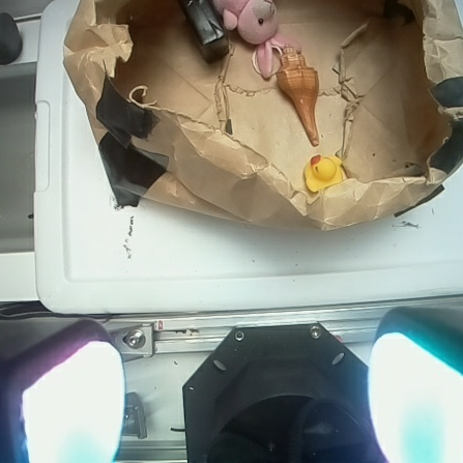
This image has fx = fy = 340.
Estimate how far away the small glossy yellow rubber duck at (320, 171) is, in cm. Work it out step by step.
Real span ≈ 3.3 cm
Edge pixels: (305, 178), (341, 163)
Span in pixels = sqrt((341 - 305)^2 + (178 - 163)^2) = 39 px
Distance = focal length * real span / span in pixels = 340 * 3.3 / 39 = 28.8 cm
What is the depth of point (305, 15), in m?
0.314
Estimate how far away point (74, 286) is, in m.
0.297
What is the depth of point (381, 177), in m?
0.299
